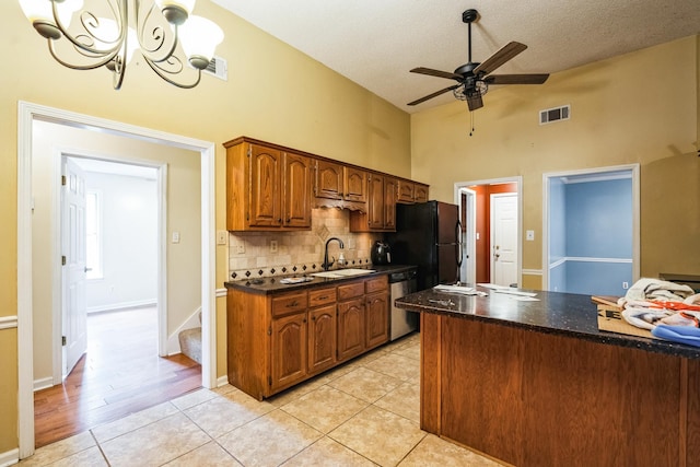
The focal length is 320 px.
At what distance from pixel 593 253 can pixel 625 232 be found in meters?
0.61

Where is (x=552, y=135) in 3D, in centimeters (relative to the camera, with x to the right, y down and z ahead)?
(257, -124, 400)

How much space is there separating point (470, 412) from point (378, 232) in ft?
9.40

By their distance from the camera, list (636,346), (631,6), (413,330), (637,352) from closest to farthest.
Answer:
(636,346) → (637,352) → (631,6) → (413,330)

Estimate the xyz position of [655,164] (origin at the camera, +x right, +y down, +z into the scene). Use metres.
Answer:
(3.28, -0.74, 3.40)

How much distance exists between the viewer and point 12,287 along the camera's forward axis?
6.13ft

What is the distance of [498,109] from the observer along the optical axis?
4402mm

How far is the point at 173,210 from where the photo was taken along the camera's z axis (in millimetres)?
3627

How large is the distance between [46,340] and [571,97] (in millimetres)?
6063

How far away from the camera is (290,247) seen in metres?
3.41

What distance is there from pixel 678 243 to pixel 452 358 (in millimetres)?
3133

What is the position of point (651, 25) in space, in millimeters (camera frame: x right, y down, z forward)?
(2916, -2011, 3064)

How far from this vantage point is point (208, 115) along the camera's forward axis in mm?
2750

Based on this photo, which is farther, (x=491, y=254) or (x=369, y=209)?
(x=491, y=254)

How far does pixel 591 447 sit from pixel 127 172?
283 inches

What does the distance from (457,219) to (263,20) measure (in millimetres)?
3433

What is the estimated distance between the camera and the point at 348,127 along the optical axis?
13.8 feet

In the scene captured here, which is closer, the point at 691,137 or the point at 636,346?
the point at 636,346

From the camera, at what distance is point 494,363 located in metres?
1.85

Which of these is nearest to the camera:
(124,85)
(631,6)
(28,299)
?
(28,299)

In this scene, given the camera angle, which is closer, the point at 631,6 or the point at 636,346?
the point at 636,346

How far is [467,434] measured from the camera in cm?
195

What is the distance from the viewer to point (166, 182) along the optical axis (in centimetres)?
359
